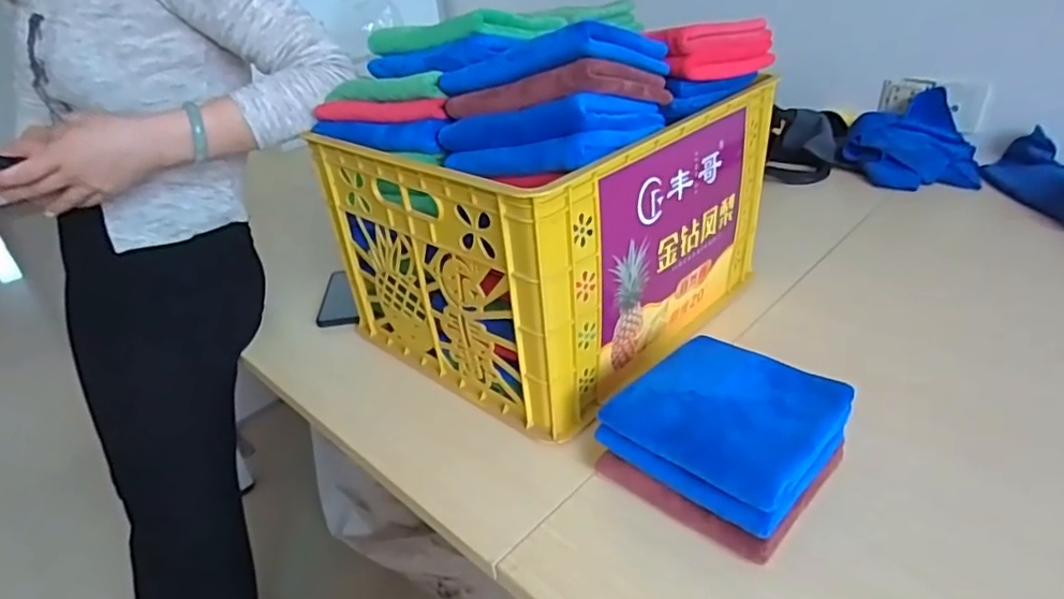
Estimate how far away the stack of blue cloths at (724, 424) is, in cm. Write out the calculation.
Opposite edges: (623, 387), (805, 491)
Physical size ≈ 19.4 cm
Size in pixels = √((805 - 623)² + (491 - 387)²) = 210 px
Focal length ≈ 620 px
Distance = focal length × physical size / size in pixels = 620 × 19.4 / 210 = 57.3 cm
